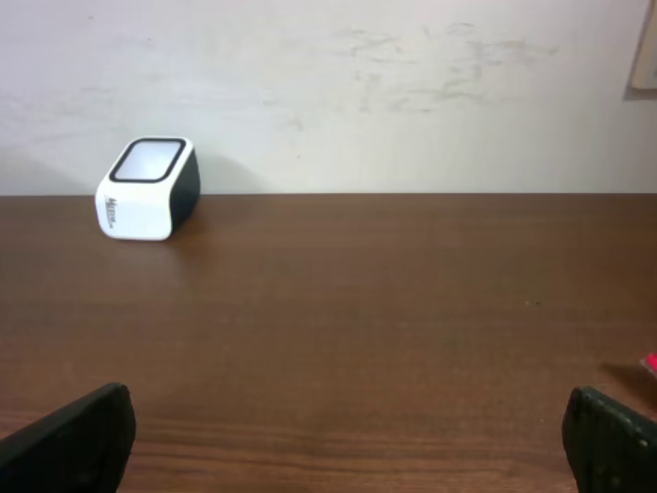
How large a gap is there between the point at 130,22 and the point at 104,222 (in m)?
0.250

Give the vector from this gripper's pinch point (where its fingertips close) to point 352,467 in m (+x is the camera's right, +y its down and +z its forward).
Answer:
(0.011, 0.098, 0.169)

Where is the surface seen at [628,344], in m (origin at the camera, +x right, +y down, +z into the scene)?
(0.240, 0.078, 0.342)

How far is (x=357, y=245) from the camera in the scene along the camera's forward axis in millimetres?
500

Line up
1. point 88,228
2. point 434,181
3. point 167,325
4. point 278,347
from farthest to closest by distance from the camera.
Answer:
point 434,181
point 88,228
point 167,325
point 278,347

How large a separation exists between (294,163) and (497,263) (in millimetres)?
311

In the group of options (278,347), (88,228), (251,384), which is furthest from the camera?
(88,228)

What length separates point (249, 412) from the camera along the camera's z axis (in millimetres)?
303

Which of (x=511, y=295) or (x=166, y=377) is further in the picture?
(x=511, y=295)

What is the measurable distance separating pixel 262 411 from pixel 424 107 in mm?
438

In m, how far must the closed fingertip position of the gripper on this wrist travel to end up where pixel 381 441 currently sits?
0.206

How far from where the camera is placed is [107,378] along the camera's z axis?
33.8cm

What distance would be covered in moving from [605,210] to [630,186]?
10.0cm

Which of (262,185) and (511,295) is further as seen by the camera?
(262,185)

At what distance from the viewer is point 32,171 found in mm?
656

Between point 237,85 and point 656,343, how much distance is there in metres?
0.532

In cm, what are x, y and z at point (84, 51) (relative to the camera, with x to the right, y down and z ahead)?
(-30.9, -24.8, 57.1)

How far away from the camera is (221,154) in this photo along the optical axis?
0.625 metres

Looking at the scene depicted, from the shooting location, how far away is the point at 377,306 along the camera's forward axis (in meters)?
0.401

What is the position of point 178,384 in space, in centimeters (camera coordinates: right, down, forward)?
(-10.9, 10.1, 32.9)

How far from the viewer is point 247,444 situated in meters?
0.281

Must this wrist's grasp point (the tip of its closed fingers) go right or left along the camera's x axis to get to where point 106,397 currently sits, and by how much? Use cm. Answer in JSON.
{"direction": "left", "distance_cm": 4.7}

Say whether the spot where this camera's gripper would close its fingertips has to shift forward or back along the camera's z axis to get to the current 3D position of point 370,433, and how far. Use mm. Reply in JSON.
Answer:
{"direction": "forward", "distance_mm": 189}

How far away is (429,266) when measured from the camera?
456mm

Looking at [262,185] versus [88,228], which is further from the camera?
[262,185]

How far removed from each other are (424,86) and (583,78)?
20.1 cm

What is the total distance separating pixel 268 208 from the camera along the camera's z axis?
59.4cm
